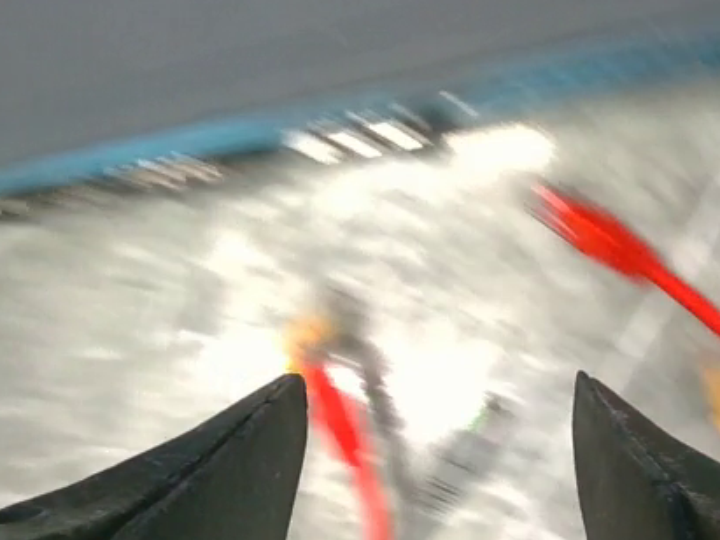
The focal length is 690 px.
### From this photo, how wide is the red plug near (589,228)?
approx. 0.6 inches

### Sanity check: how long is the red plug near (589,228) really?
approx. 1.8 inches

